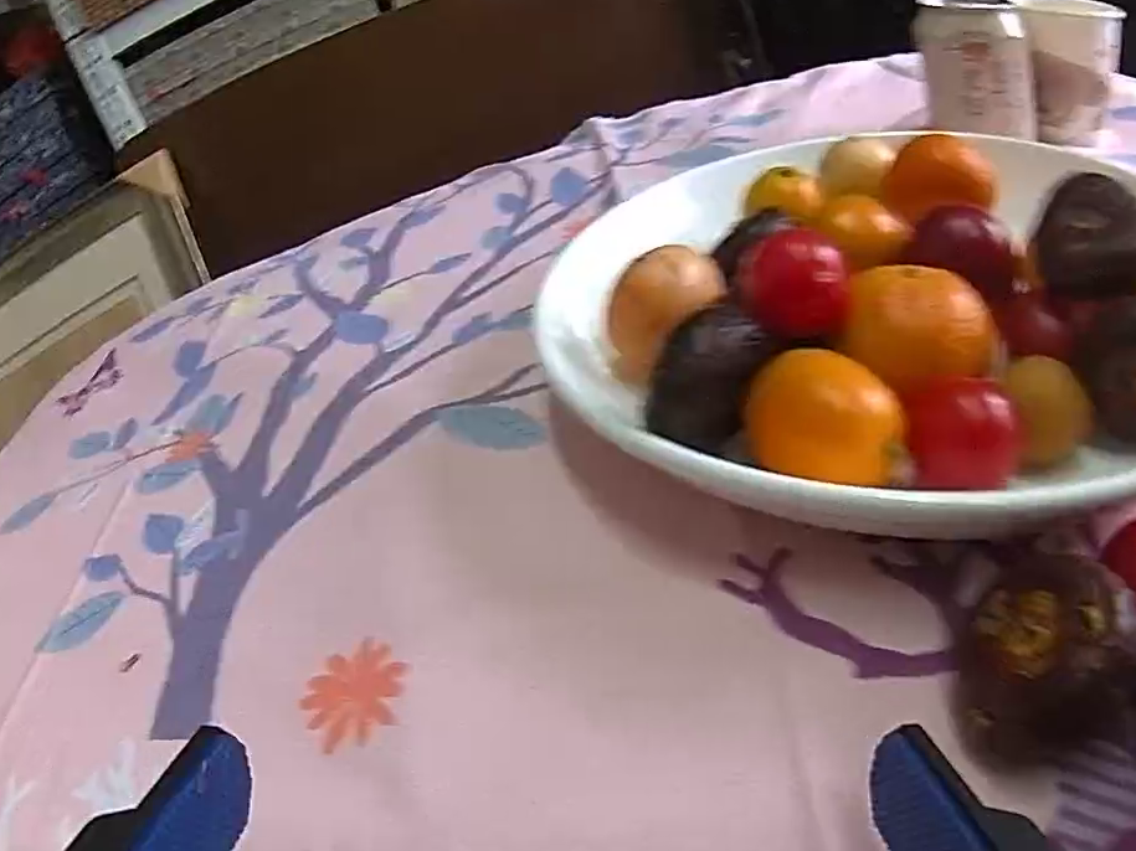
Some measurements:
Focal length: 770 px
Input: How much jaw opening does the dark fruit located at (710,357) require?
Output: 22 mm
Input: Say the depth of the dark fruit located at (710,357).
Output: 178 mm
